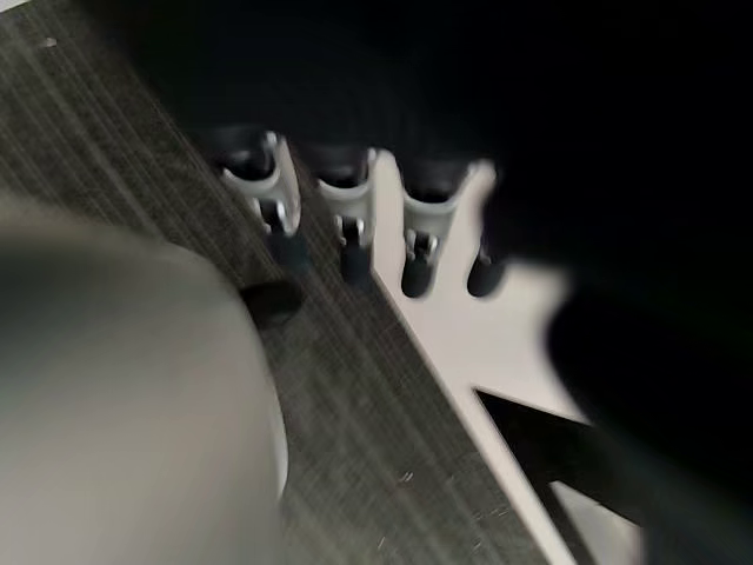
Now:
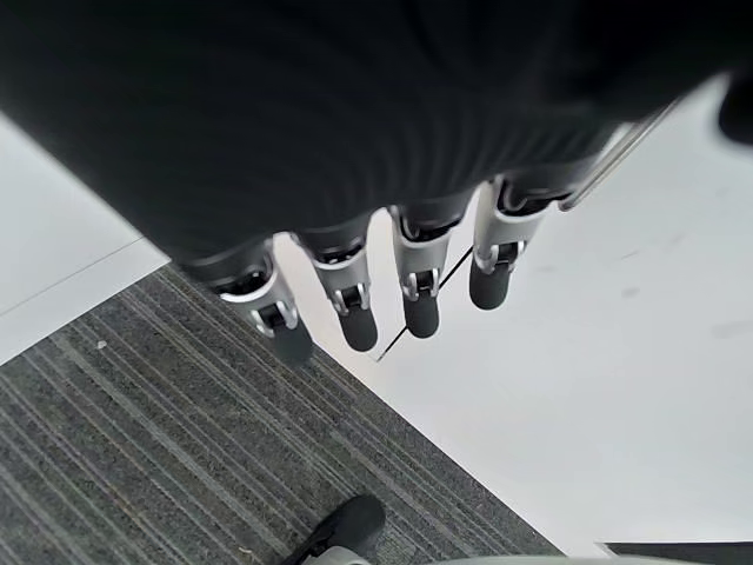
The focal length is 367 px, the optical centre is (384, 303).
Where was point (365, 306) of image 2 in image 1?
moved
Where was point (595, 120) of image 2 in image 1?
on the gripper
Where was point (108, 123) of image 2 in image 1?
on the gripper
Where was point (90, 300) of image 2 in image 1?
out of view
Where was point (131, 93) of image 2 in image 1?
on the gripper
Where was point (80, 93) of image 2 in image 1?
on the gripper
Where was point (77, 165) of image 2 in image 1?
on the gripper
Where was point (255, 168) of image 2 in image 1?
on the gripper
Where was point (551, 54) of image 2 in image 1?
on the gripper
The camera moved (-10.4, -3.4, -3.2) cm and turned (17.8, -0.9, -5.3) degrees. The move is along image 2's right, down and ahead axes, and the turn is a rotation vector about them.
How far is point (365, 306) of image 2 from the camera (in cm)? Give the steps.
In image 1: it moved, so can't triangulate
Depth ≈ 16.9 cm
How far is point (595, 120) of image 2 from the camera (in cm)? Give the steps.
In image 1: it moves with the camera, so can't triangulate
Depth ≈ 7.1 cm
